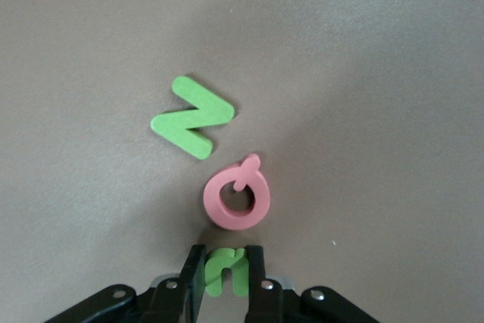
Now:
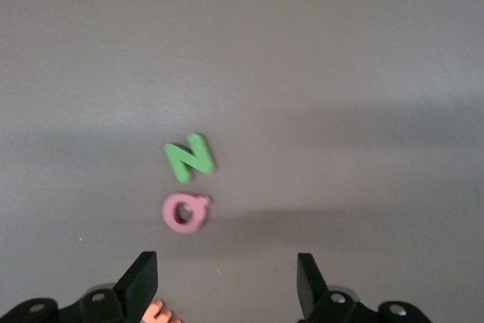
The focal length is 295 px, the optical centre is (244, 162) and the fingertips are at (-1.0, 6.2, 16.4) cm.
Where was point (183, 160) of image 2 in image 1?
[187, 125]
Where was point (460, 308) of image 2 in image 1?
out of view
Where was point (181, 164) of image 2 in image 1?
[189, 132]
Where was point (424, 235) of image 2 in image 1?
out of view
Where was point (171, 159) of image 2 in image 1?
[172, 136]
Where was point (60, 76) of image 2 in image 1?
out of view
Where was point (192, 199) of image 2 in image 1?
[235, 170]
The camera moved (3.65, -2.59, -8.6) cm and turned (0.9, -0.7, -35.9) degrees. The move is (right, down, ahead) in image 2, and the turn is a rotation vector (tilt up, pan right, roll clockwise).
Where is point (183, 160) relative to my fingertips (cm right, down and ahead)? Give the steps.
Same point in image 1: (187, 125)
Lens distortion: small
With the camera's turn undone = (187, 125) rotated by (-0.9, 0.7, 35.9) degrees = (222, 104)
Disparity in y = 104 - 160 = -56 px
Pixels from centre = 104 - 162 = -58 px
Depth = (focal length * move down - pixels from centre * move ahead) / disparity = (295 * (-2.59) - (-58) * (-8.6)) / (-56) = (-764.05 - 498.8) / (-56) = -1262.85 / (-56) = 22.6 cm
Right of the camera = (x - centre x) * depth / focal length = (183 - 244) * 22.6 / 295 = -4.7 cm
Down from the camera = (y - centre y) * depth / focal length = (160 - 162) * 22.6 / 295 = -0.2 cm
From the fingertips = (right, down, depth) - fingertips = (-4.7, -0.2, 22.6) - (-1.0, 6.2, 16.4) = (-3.7, -6.4, 6.2) cm
Would the fingertips close on that exact spot? no
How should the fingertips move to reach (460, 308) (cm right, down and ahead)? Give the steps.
Same point in image 1: out of view, so can't triangulate
Depth by eye ≈ 22.4 cm
Right of the camera ≈ 16.5 cm
Down from the camera ≈ 11.2 cm
From the fingertips = (right, down, depth) - fingertips = (16.5, 11.2, 22.4) - (-1.0, 6.2, 16.4) = (17.5, 5.0, 6.0) cm
Would the fingertips close on that exact spot? no
